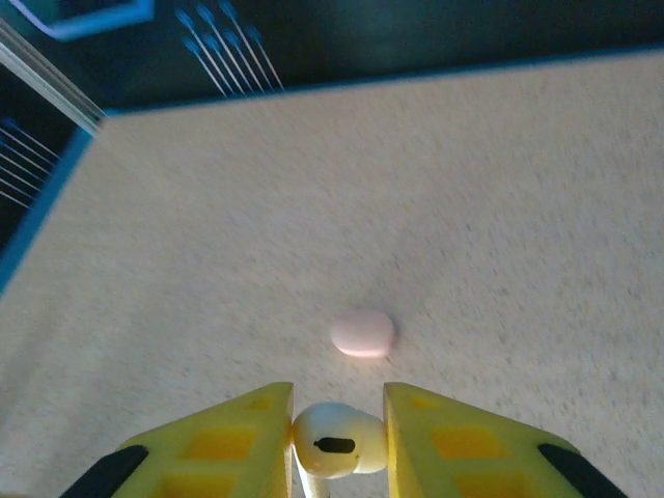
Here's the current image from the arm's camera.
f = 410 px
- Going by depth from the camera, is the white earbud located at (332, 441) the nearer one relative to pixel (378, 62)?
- yes
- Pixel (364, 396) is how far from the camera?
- 36.4 centimeters
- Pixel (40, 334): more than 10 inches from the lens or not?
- yes
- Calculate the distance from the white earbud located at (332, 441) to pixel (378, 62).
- 55.6 centimeters
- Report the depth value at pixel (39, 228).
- 66.4 centimeters
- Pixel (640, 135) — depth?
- 38.7 centimeters
